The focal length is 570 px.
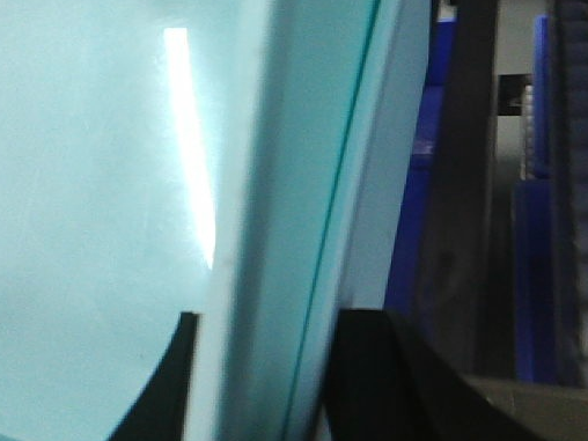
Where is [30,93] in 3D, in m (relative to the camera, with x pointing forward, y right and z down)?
(0.211, -0.098, -0.047)

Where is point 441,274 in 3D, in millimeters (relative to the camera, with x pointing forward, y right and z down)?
(347, 88, 32)

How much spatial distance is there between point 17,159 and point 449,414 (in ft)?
0.630

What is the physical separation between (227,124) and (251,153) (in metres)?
0.126

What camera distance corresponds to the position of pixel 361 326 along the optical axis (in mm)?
103

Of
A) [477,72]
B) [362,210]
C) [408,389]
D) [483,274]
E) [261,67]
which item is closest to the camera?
[261,67]

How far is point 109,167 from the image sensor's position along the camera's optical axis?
8.00 inches

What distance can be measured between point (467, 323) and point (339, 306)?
249 mm

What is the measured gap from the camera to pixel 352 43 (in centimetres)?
9.4

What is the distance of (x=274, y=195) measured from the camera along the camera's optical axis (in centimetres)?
7.4

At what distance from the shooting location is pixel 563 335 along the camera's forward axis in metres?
0.346

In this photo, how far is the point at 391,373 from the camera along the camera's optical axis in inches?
3.57

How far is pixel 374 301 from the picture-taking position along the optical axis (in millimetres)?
177

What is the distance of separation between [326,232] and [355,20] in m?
0.036

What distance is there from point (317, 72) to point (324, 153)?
0.015 m

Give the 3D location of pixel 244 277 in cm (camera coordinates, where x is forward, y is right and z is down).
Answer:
(7.0, -0.6, 0.7)

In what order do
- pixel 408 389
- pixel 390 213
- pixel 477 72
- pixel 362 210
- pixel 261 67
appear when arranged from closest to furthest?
pixel 261 67 < pixel 408 389 < pixel 362 210 < pixel 390 213 < pixel 477 72

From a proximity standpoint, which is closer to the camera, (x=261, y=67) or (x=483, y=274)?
(x=261, y=67)

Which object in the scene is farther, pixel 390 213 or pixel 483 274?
pixel 483 274

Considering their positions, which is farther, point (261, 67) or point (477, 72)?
point (477, 72)

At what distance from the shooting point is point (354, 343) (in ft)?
0.322

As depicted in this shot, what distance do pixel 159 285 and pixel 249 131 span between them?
142 millimetres

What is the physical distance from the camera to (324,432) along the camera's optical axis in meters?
0.100
